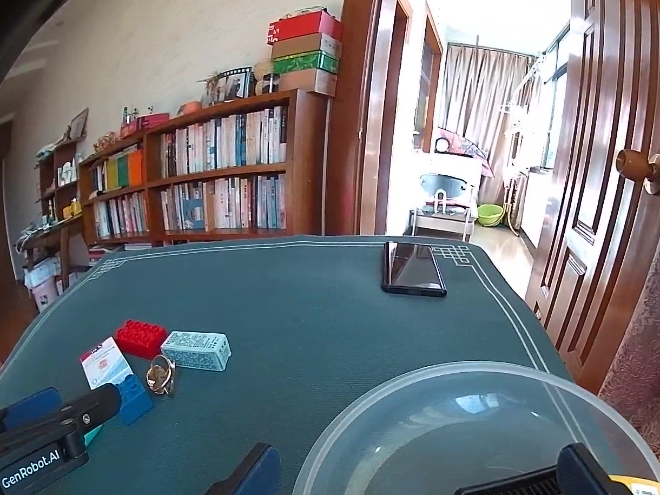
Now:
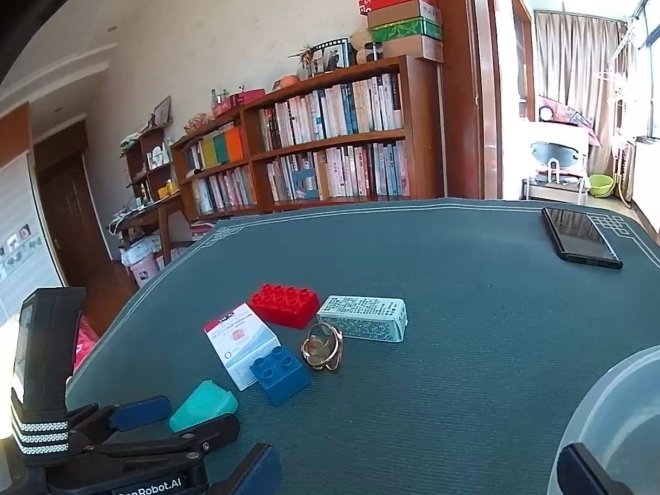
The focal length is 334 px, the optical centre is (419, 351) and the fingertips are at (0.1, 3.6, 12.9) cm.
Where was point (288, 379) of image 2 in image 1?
[134, 402]
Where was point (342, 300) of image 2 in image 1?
[180, 335]
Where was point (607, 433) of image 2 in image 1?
[369, 447]
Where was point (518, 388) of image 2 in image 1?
[308, 410]
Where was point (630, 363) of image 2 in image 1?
[392, 383]
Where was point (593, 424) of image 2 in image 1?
[342, 440]
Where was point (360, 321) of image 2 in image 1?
[190, 353]
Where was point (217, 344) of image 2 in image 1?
[88, 372]
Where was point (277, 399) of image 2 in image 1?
[128, 419]
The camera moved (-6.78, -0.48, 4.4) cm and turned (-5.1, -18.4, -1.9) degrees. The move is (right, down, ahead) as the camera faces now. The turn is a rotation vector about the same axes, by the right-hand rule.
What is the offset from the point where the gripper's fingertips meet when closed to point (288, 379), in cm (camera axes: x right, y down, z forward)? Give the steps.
Match in image 1: (134, 402)
Lens distortion: too large to triangulate
Depth ~ 21.0 cm
Right of the camera ~ -8.7 cm
Down from the camera ~ 1.9 cm
Offset = (right, down, depth) - fingertips = (-8.7, 1.9, 21.0) - (0.1, 3.6, 12.9) = (-8.8, -1.7, 8.1) cm
Between the fingers? no
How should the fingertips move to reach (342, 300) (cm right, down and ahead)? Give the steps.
Match in image 1: (180, 335)
Lens distortion: too large to triangulate
Depth ~ 25.4 cm
Right of the camera ~ -6.0 cm
Down from the camera ~ -4.0 cm
Offset = (right, down, depth) - fingertips = (-6.0, -4.0, 25.4) - (0.1, 3.6, 12.9) = (-6.1, -7.6, 12.5) cm
Between the fingers? no
